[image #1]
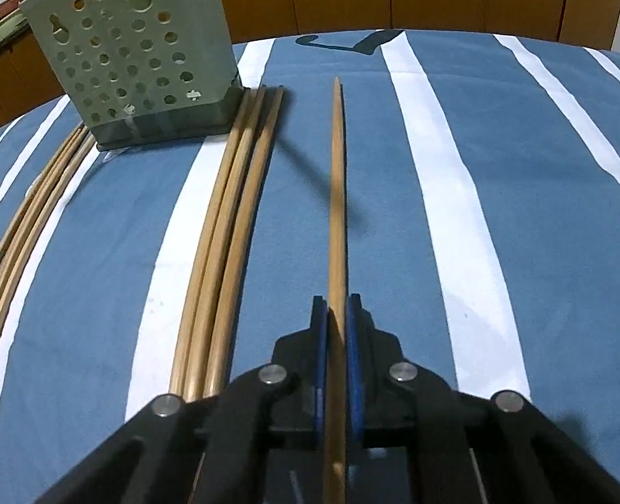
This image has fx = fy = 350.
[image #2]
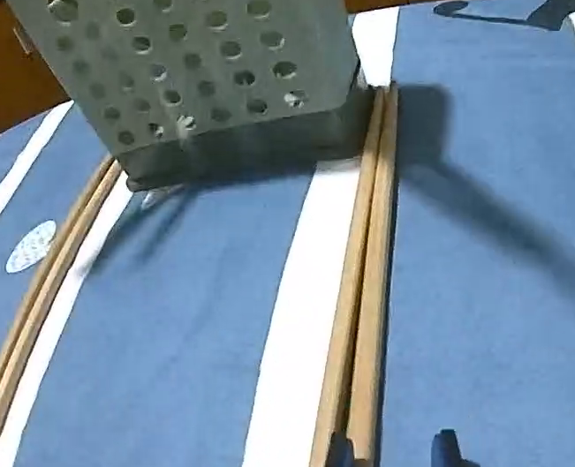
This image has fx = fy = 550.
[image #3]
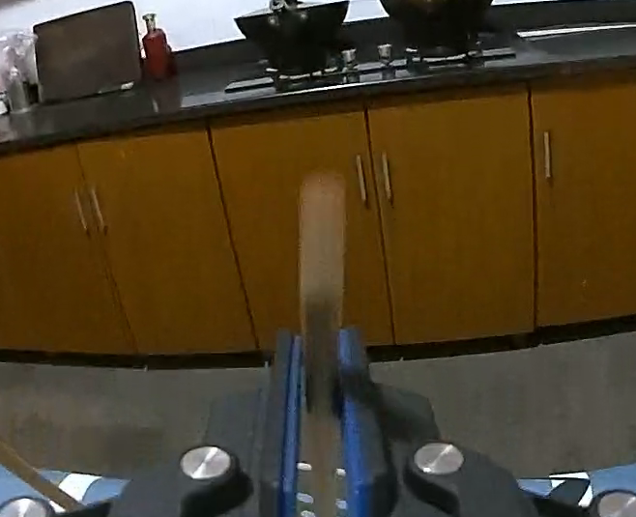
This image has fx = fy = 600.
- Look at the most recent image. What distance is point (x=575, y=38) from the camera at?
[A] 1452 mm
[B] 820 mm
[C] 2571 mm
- [A]
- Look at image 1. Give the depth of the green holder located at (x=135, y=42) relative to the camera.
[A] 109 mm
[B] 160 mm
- [B]
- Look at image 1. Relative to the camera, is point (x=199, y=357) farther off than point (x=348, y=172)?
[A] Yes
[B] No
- [B]
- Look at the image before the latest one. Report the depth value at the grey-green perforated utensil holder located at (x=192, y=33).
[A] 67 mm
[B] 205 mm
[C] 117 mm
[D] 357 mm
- [B]
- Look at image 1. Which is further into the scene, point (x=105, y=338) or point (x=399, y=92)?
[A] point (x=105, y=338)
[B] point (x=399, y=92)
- [B]
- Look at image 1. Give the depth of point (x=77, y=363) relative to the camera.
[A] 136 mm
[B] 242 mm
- [A]
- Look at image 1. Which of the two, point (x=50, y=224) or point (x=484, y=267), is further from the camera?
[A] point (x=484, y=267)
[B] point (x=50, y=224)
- [B]
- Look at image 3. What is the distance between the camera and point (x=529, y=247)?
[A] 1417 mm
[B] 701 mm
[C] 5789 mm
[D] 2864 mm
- [A]
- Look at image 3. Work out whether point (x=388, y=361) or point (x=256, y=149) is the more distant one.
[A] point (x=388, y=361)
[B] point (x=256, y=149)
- [A]
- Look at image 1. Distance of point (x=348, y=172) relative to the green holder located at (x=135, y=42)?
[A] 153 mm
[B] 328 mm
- [A]
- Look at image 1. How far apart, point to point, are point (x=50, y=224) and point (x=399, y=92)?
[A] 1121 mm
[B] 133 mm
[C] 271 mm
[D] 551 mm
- [C]
